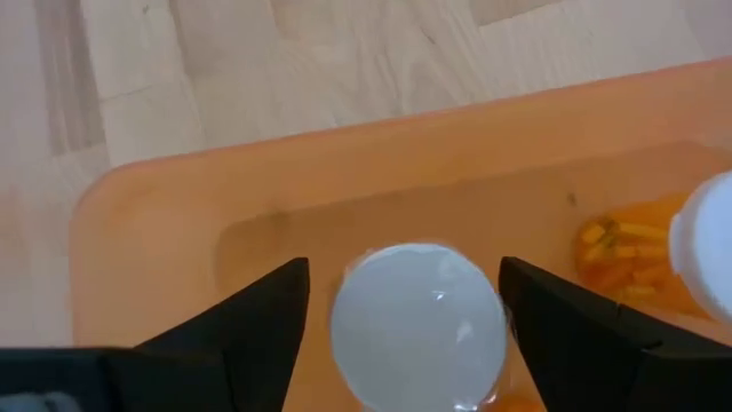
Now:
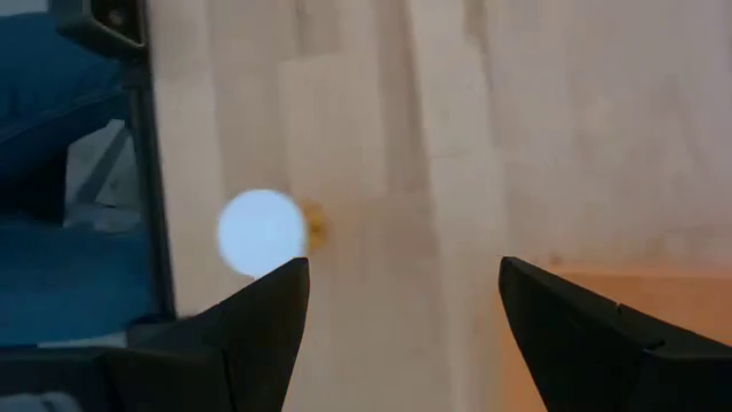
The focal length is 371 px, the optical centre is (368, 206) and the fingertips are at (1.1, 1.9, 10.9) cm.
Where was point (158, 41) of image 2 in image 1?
out of view
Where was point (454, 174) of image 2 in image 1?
[136, 116]
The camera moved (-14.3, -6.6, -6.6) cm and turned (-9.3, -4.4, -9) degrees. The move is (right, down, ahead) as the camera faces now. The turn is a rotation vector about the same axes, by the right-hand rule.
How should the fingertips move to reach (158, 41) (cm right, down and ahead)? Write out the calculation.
In image 1: out of view, so can't triangulate
Depth ≈ 26.3 cm
Right of the camera ≈ -15.1 cm
Down from the camera ≈ -11.8 cm
From the fingertips = (right, down, depth) - fingertips = (-15.1, -11.8, 26.3) - (1.1, 1.9, 10.9) = (-16.2, -13.7, 15.4) cm
Is that point where the fingertips would close? no
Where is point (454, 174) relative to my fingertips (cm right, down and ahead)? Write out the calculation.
In image 1: (136, 116)
Lens distortion: small
Without the rotation = (136, 116) rotated by (9.3, 4.4, 9) degrees = (183, 20)
Parallax in x = 183 - 454 = -271 px
Pixels from centre = 183 - 368 = -185 px
Depth = (focal length · move right - pixels from centre · move ahead) / parallax = (371 · (-14.3) - (-185) · (-6.6)) / (-271) = (-5305.3 - 1221) / (-271) = -6526.3 / (-271) = 24.1 cm
Right of the camera = (x - centre x) · depth / focal length = (454 - 368) · 24.1 / 371 = 5.6 cm
Down from the camera = (y - centre y) · depth / focal length = (174 - 206) · 24.1 / 371 = -2.1 cm
From the fingertips = (right, down, depth) - fingertips = (5.6, -2.1, 24.1) - (1.1, 1.9, 10.9) = (4.5, -4.0, 13.2) cm
Is that point where the fingertips would close? no
